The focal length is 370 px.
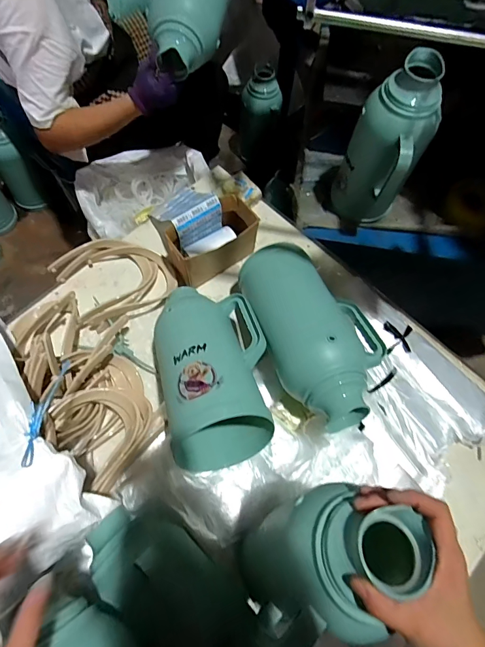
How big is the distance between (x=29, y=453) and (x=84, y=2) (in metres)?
0.965

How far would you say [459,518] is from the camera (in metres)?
0.721

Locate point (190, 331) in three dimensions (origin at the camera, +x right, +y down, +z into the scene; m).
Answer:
(-0.088, 0.013, 0.632)

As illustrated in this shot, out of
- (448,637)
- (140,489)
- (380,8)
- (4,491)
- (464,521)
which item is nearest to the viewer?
(448,637)

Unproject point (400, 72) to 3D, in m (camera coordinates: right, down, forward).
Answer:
(0.282, -0.449, 0.669)

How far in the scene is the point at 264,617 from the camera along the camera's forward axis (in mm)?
462

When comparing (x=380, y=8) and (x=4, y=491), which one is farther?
(x=380, y=8)

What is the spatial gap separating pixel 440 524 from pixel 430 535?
0.049 ft

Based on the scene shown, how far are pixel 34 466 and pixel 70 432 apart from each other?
0.211 metres

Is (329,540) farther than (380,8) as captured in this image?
No

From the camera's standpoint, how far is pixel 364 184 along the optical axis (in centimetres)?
83.5

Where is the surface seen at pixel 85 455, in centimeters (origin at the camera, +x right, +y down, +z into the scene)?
(-29.1, 24.3, 69.1)

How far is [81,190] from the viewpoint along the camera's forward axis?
1055 mm

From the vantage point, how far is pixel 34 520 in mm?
464

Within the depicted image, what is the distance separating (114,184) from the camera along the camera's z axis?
1099mm

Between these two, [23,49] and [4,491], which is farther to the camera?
[23,49]

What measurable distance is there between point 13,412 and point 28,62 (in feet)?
2.394

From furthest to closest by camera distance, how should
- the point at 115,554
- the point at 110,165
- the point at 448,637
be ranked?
the point at 110,165, the point at 115,554, the point at 448,637

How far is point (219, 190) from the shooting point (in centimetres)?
93.7

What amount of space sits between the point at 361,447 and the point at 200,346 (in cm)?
33.8

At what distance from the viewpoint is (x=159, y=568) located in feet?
1.507

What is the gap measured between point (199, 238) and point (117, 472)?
0.502 metres

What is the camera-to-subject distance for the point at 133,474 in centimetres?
64.2
